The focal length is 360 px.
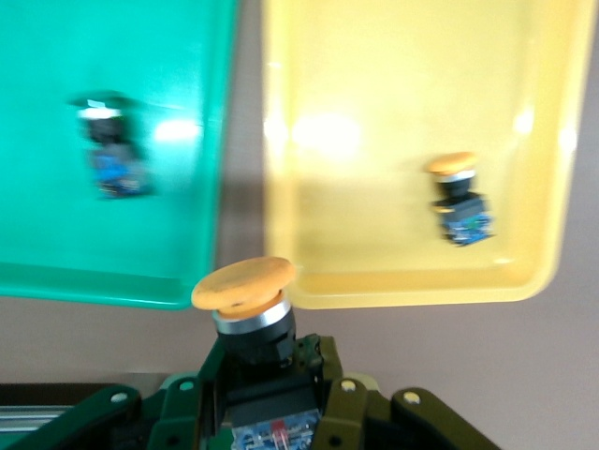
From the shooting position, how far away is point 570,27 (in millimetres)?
296

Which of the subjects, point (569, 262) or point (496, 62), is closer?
point (496, 62)

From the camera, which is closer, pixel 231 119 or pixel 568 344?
pixel 231 119

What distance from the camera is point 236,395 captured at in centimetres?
13.4

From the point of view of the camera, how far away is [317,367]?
0.446 feet

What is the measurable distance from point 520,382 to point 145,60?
1.584ft

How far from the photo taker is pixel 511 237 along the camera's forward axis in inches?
13.97

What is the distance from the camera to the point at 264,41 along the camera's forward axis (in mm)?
298

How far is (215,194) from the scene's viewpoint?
0.989 feet

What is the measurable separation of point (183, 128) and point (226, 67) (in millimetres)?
63

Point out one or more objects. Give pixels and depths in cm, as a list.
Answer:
- yellow-orange button (245,314): 13.5 cm

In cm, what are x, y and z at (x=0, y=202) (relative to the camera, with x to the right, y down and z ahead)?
(-25.2, -2.0, 30.0)

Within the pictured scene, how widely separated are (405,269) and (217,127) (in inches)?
8.48

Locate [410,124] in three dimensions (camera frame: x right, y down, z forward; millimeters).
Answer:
(97, -92, 324)

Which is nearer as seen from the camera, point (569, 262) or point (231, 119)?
point (231, 119)

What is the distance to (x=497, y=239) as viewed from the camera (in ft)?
1.166

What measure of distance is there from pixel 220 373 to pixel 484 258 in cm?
31.0

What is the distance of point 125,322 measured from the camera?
33.0cm
